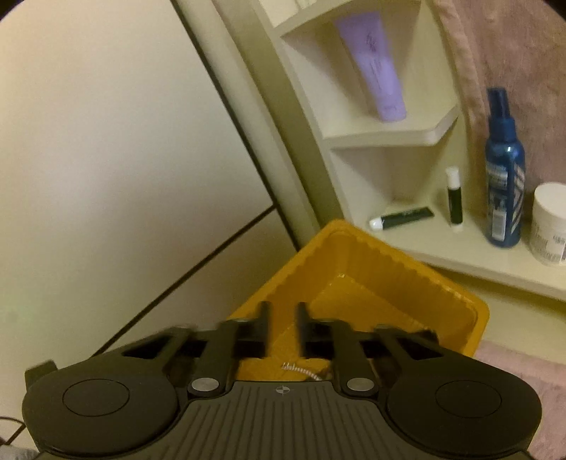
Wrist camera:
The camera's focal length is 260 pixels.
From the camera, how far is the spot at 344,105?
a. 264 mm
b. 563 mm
a.
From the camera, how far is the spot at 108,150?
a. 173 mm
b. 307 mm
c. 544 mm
b.
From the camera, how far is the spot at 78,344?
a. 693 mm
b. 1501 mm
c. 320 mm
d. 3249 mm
c.
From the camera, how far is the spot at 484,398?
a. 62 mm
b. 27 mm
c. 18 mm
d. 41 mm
d.
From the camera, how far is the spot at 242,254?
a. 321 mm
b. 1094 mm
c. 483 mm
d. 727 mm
c.
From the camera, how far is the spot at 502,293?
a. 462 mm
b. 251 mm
b.
